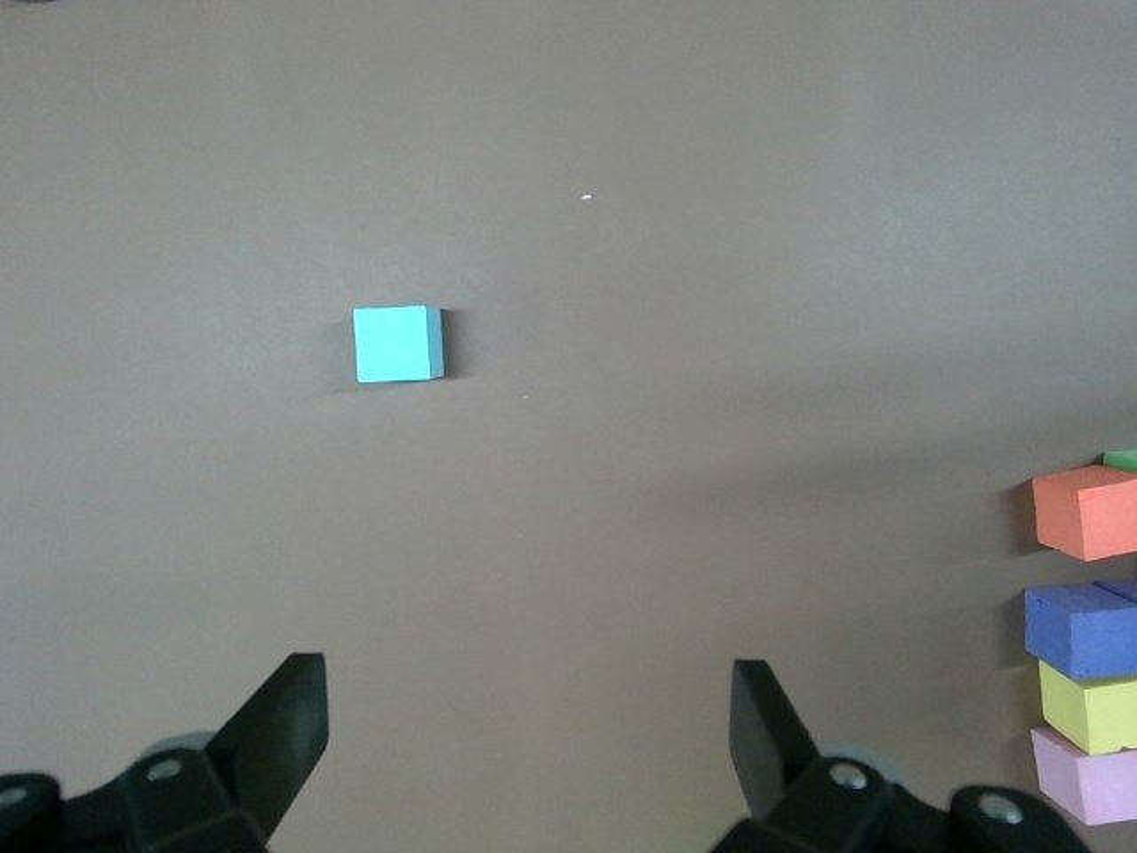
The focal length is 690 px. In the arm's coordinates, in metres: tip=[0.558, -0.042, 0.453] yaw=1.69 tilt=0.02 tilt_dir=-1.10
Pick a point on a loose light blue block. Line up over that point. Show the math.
Loose light blue block: at (395, 343)
Spot straight below the gripper: (571, 455)
Error right in the picture ≈ -0.137 m
Error up in the picture ≈ 0.100 m
Picture right, in the arm's axes = (cos(yaw), sin(yaw)) = (cos(1.69), sin(1.69)) = (-0.119, 0.993)
Picture up, in the arm's axes = (-sin(yaw), cos(yaw)) = (-0.993, -0.119)
Move = error right × picture right + error up × picture up = -0.137 × (-0.119, 0.993) + 0.100 × (-0.993, -0.119) = (-0.083, -0.148) m
Target = tip + move = (0.558, -0.042) + (-0.083, -0.148) = (0.475, -0.190) m
Length of the move = √((-0.083)² + (-0.148)²) = 0.170 m
Lined up before moving (within 0.02 m)? 0.170 ≥ 0.02, so no
